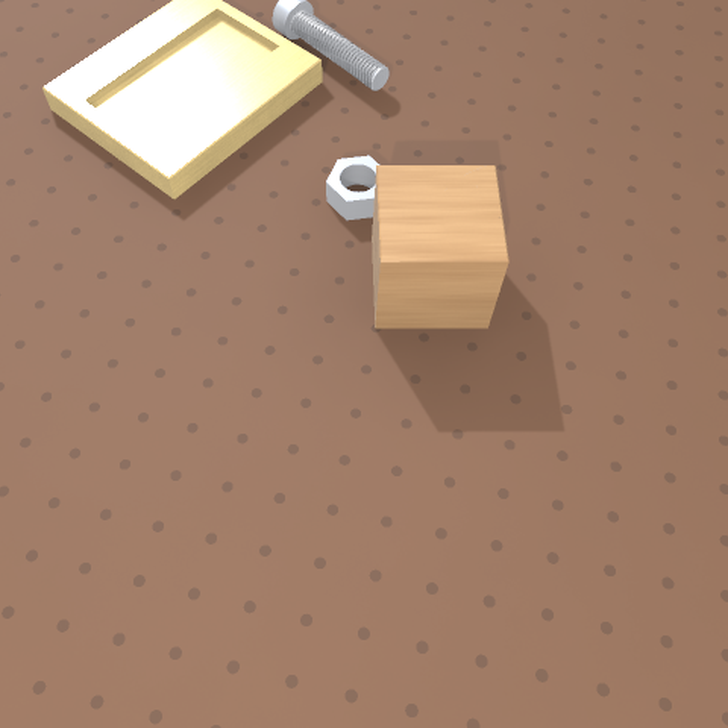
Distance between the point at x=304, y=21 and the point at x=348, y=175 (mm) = 76
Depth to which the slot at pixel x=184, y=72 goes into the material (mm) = 4
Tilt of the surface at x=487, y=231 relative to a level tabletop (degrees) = 0
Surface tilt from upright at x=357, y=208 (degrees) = 1
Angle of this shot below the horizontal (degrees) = 61
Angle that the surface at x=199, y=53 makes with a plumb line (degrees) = 90
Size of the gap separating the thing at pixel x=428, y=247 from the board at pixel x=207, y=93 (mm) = 64
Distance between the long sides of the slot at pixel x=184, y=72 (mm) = 34
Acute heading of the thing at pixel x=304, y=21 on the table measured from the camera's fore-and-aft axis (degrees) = 47
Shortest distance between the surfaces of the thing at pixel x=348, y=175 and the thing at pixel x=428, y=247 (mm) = 9
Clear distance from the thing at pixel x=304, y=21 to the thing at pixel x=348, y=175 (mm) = 38
